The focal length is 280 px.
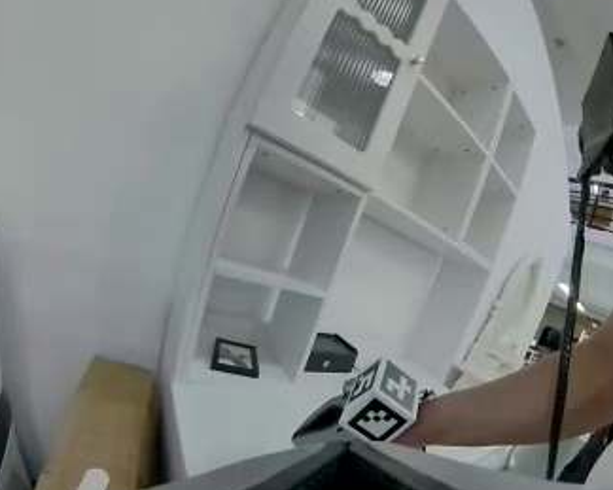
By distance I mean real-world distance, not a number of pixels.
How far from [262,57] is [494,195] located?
961mm

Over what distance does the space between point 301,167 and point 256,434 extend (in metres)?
0.502

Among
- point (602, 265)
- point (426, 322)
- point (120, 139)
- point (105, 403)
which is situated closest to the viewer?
point (105, 403)

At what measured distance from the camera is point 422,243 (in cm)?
102.7

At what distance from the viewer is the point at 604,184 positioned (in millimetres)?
3287

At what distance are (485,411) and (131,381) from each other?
27.78 inches

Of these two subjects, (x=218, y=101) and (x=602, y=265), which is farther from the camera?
(x=602, y=265)

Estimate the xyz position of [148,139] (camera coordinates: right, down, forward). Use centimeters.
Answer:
(-36.0, -24.9, 62.6)

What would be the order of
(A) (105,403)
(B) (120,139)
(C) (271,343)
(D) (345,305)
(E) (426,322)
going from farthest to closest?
1. (E) (426,322)
2. (D) (345,305)
3. (C) (271,343)
4. (B) (120,139)
5. (A) (105,403)

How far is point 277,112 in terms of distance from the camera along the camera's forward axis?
0.493 m

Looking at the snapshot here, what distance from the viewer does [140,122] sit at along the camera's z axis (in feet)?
2.016

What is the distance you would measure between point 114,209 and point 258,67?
17.27 inches

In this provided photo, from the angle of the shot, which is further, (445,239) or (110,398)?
(445,239)

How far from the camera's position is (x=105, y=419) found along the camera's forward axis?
1.399ft

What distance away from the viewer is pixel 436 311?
43.84 inches

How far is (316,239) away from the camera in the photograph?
2.416ft

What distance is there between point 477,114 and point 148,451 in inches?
51.94

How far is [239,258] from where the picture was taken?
0.776 metres

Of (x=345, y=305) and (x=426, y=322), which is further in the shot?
(x=426, y=322)

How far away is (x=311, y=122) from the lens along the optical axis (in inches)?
20.72

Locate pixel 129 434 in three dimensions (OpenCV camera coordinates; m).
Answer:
(-0.340, 0.327, 0.418)

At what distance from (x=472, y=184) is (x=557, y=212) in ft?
5.634

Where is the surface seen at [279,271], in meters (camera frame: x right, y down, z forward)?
(-0.078, 0.074, 0.810)
